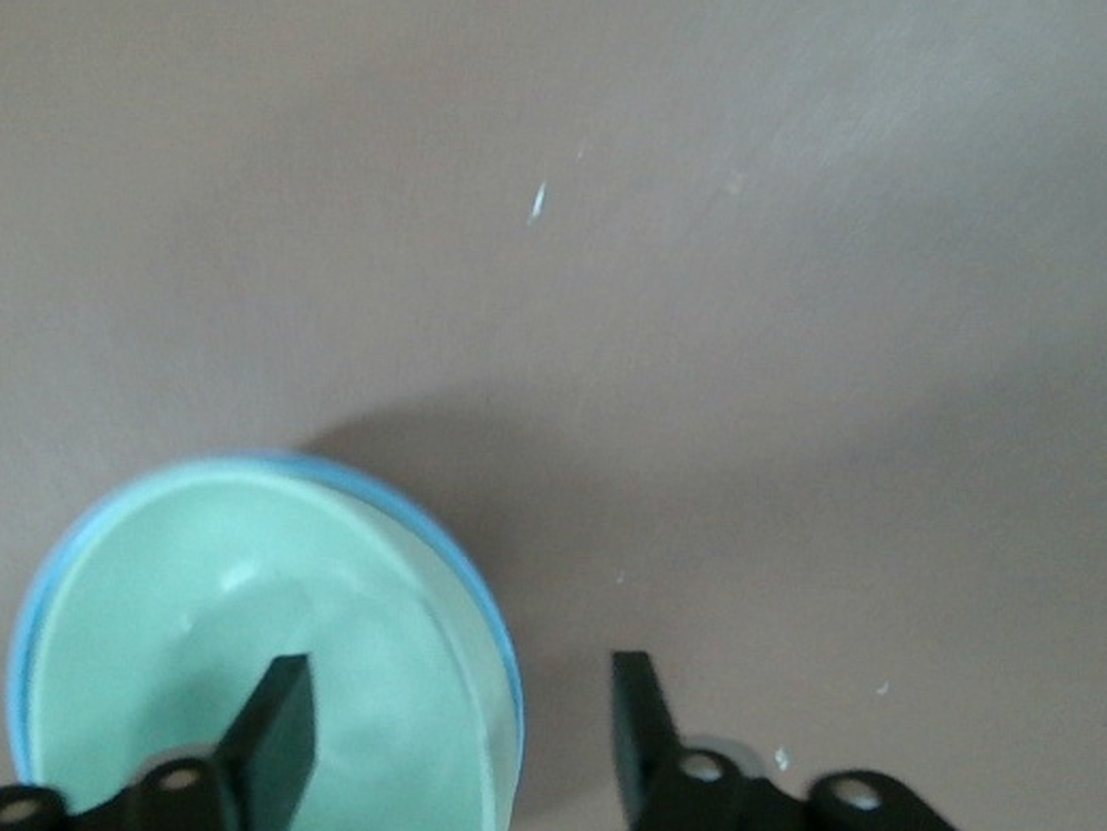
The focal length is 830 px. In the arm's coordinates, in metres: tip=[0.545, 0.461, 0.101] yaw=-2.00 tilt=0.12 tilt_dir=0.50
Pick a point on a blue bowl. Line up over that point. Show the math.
Blue bowl: pixel (468, 568)
Where the gripper would land: (477, 646)
Offset right in the image: about -0.007 m
Offset up in the image: about 0.009 m
Image right, in the arm's axes = (cos(yaw), sin(yaw)) = (cos(-2.00), sin(-2.00)) = (-0.416, -0.909)
Image up, in the arm's axes = (-sin(yaw), cos(yaw)) = (0.909, -0.416)
Move = offset right * image right + offset up * image up = -0.007 * (-0.416, -0.909) + 0.009 * (0.909, -0.416) = (0.011, 0.003) m
Goal = tip + move = (0.545, 0.461) + (0.011, 0.003) = (0.556, 0.464) m
Distance to move = sqrt(0.011^2 + 0.003^2) = 0.011 m
Lined up before the move (within 0.02 m)? 0.011 < 0.02, so yes
